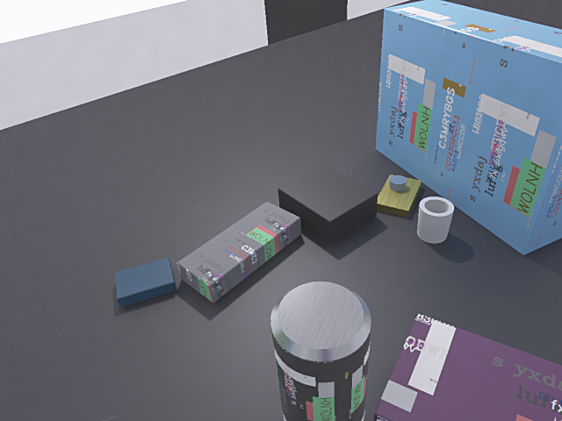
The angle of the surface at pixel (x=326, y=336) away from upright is 90 degrees.
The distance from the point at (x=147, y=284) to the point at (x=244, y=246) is 10.1 cm.
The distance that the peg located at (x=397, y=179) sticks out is 1.0 cm.
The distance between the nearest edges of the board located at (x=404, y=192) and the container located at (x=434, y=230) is 2.0 cm.
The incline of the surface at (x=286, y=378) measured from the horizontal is 90 degrees.
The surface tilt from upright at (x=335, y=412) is 0 degrees.
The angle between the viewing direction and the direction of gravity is 53 degrees.
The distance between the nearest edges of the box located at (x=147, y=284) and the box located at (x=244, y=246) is 0.6 cm.
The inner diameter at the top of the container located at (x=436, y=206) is 2.4 cm.
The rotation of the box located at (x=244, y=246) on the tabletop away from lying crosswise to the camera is 47 degrees.
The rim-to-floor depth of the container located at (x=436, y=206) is 3.4 cm.
